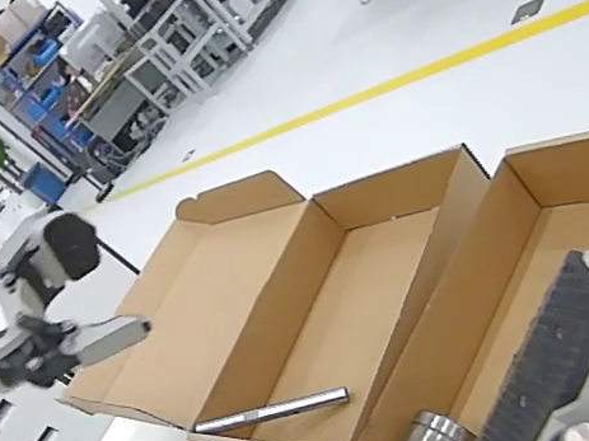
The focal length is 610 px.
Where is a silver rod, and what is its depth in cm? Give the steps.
Location: (335, 394)
Edge pixels: (192, 431), (349, 393)
Size in the image = sqrt((349 - 192)**2 + (431 - 393)**2) = 162 px
Physical size ~ 15.7 cm
Depth = focal length * physical size / size in the image = 610 * 15.7 / 162 = 59.1 cm
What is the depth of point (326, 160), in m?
2.695
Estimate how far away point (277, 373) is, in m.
0.653
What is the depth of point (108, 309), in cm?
165.7
